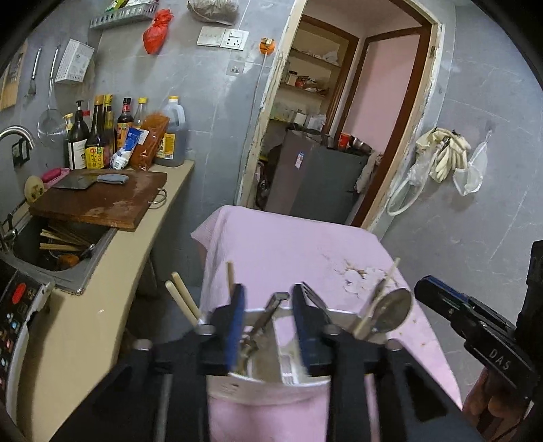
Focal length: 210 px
The pink tablecloth @ (272, 245) appears at a camera distance of 0.453 meters.
The camera sees the wooden cutting board @ (102, 201) at a depth of 0.364 meters.
The spoon @ (394, 313) has a depth from the camera of 0.176 meters.
